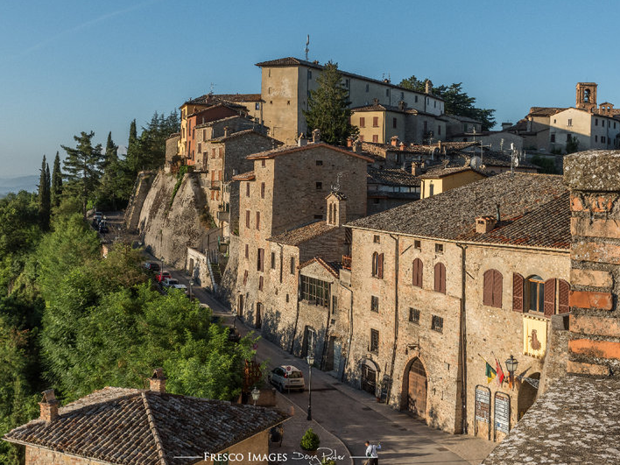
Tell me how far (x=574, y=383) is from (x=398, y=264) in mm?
28275

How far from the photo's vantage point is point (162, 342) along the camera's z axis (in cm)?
2950

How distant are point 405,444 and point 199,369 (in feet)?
29.8

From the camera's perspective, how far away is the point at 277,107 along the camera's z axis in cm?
7174

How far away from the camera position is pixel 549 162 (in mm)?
68938

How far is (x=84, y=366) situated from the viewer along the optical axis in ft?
108

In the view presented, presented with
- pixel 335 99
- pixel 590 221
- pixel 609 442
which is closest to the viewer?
pixel 609 442

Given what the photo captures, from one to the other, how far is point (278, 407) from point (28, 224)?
163 feet

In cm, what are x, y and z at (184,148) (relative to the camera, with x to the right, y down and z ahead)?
(-1448, -968, 7207)

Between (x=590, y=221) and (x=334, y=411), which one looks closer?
(x=590, y=221)

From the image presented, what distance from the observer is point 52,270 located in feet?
149

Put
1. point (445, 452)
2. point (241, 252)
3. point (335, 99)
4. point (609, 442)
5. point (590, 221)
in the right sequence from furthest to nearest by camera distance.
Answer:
point (335, 99)
point (241, 252)
point (445, 452)
point (590, 221)
point (609, 442)

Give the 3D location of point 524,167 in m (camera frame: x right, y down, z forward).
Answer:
(18.49, -5.62, 55.83)

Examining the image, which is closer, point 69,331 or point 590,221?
point 590,221

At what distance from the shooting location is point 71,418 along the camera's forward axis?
775 inches

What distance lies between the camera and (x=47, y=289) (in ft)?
143

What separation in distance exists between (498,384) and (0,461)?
21558 millimetres

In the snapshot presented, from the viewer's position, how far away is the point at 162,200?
68.6 metres

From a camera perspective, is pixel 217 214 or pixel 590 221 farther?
pixel 217 214

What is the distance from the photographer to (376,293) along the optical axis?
33.6m

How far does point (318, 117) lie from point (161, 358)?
4089 centimetres

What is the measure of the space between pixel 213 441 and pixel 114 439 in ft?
9.47

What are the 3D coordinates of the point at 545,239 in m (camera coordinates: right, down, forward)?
(8.94, 0.26, 24.63)
